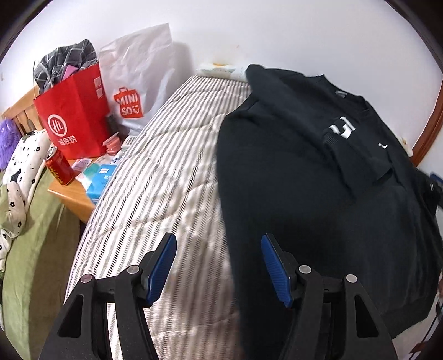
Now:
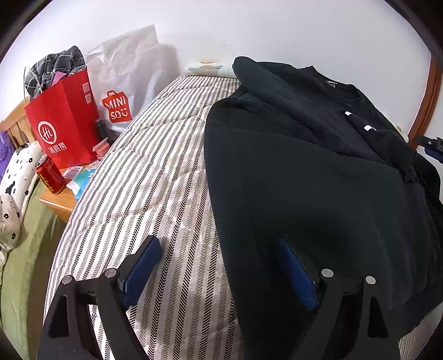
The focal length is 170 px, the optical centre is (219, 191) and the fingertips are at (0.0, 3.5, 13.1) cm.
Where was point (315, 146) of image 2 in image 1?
[315, 165]
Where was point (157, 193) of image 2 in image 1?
[173, 204]
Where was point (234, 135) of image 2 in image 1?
[243, 149]
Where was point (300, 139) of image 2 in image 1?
[302, 156]
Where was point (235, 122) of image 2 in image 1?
[244, 136]
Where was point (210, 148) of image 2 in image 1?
[221, 163]
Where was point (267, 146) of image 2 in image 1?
[272, 164]
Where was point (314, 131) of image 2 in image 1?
[317, 148]
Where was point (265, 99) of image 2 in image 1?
[274, 112]
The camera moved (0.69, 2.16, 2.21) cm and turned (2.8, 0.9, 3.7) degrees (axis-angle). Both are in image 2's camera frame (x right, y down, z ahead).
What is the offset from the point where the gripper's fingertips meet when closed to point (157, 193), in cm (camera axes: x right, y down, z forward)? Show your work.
Same point in image 1: (173, 204)
Lens distortion: small
Without the rotation = (173, 204) rotated by (-2.8, -0.9, -3.7) degrees = (171, 216)
Shift in y = 216 − 193 = 23 px
Pixels from centre = 216 − 191 = 25 px
Depth = (focal length × move down − pixels from centre × move ahead) / shift = (170 × 2.16 − 25 × 2.21) / 23 = (367.2 − 55.25) / 23 = 311.95 / 23 = 13.6 cm
Right of the camera = (x − centre x) × depth / focal length = (157 − 219) × 13.6 / 170 = -5.0 cm
Down from the camera = (y − centre y) × depth / focal length = (193 − 191) × 13.6 / 170 = 0.2 cm
From the fingertips = (right, down, depth) − fingertips = (-5.0, 0.2, 13.6) − (0.0, 3.5, 13.1) = (-5.0, -3.3, 0.5) cm
Between the fingers? no
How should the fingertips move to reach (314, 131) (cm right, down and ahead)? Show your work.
Same point in image 1: (317, 148)
Lens distortion: too large to triangulate
Depth by eye ≈ 18.9 cm
Right of the camera ≈ 12.5 cm
Down from the camera ≈ -7.9 cm
From the fingertips = (right, down, depth) − fingertips = (12.5, -7.9, 18.9) − (0.0, 3.5, 13.1) = (12.5, -11.4, 5.8) cm
Between the fingers? no
